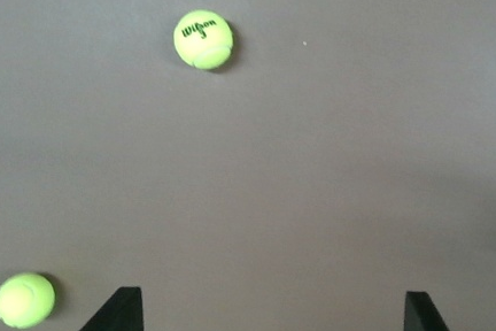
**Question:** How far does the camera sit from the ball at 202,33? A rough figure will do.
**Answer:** The distance between the lens and the ball at 202,33 is 20 in.

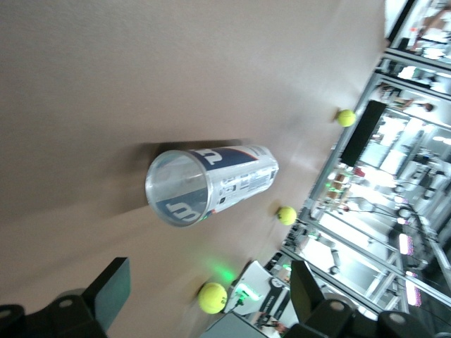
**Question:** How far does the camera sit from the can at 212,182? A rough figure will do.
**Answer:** The distance between the lens and the can at 212,182 is 10 in.

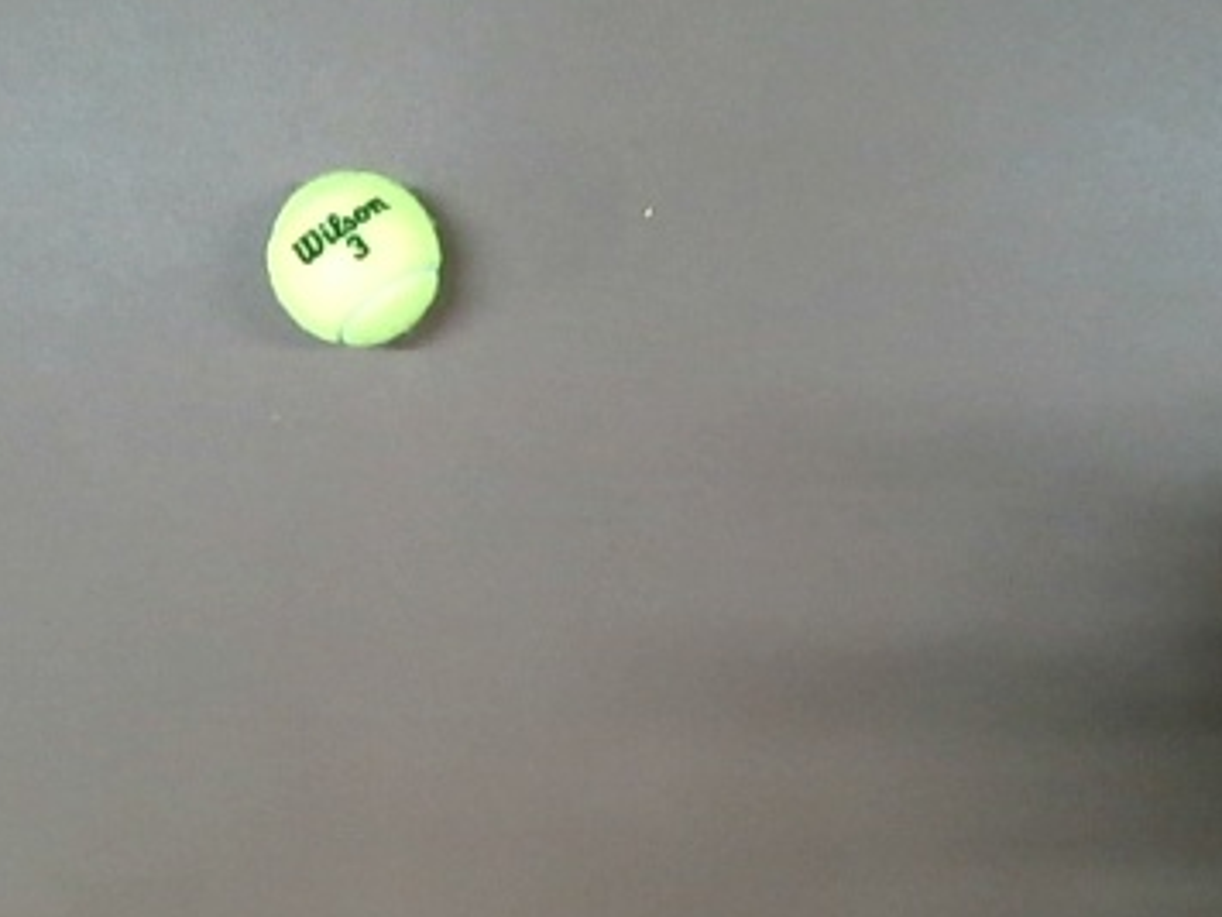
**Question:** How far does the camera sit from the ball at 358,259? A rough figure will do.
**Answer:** The distance between the lens and the ball at 358,259 is 20 in.

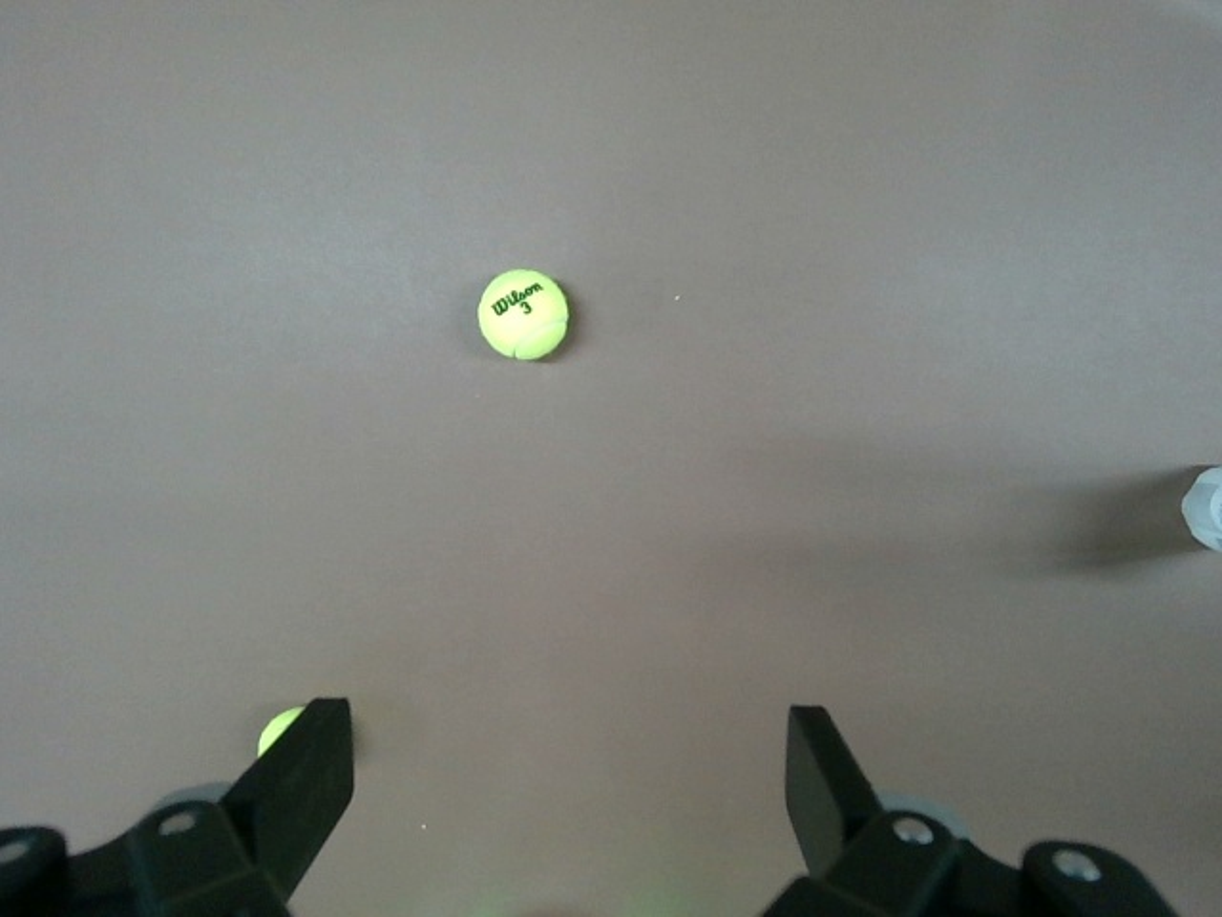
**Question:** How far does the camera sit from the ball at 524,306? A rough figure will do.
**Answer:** The distance between the lens and the ball at 524,306 is 22 in.

